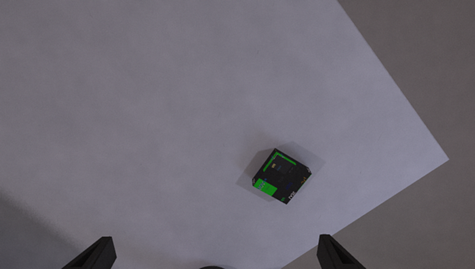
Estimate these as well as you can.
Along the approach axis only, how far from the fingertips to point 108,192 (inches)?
9.6 inches.
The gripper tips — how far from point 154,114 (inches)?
10.5 inches.
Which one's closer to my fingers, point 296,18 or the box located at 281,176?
The box located at 281,176.
